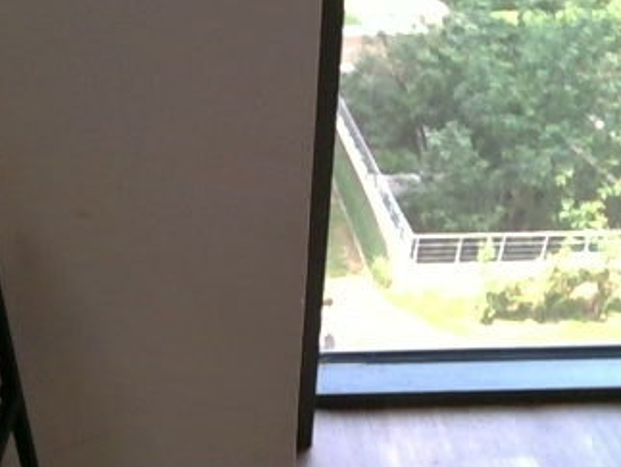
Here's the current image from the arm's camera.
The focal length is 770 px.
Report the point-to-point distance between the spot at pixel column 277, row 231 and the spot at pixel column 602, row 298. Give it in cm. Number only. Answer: 84.8
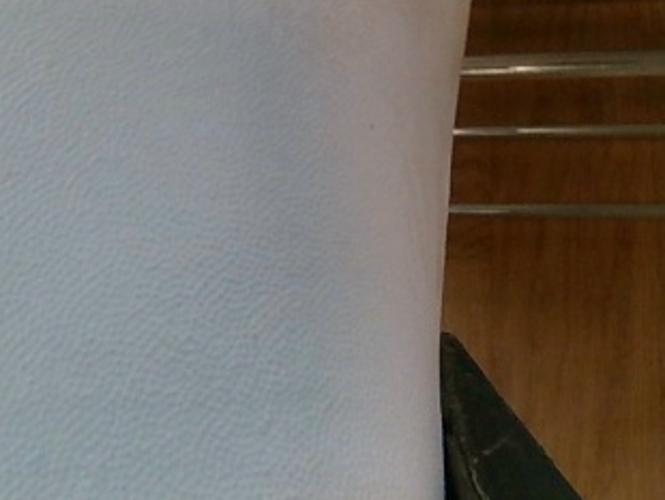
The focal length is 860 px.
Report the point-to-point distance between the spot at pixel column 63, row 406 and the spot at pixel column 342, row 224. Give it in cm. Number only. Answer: 2.6
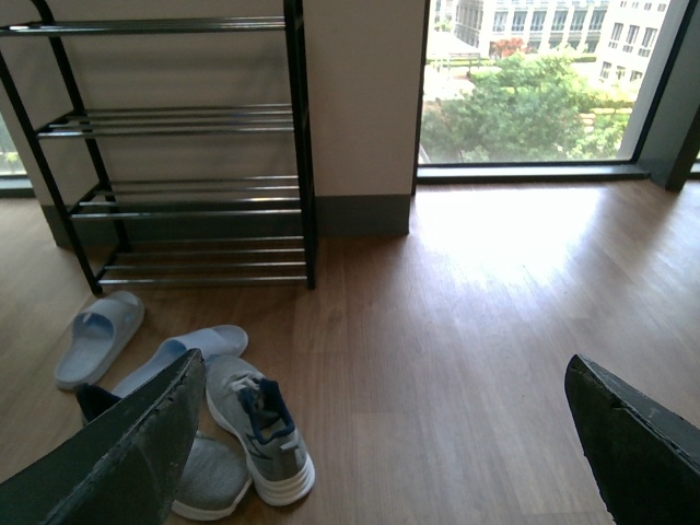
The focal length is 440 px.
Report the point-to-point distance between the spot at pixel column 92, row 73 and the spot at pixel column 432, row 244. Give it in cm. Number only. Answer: 87.7
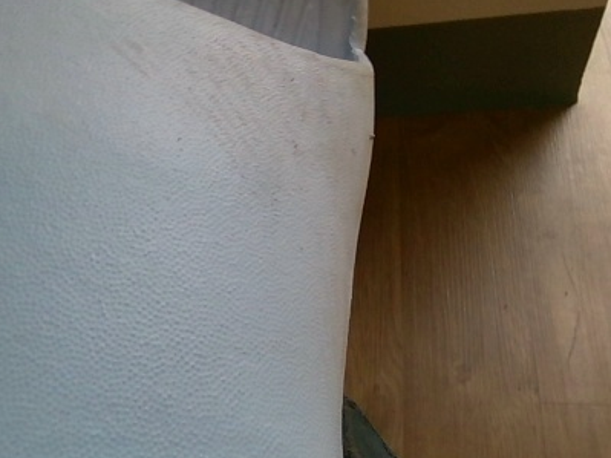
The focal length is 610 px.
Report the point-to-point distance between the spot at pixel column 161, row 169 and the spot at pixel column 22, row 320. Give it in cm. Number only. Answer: 2.4
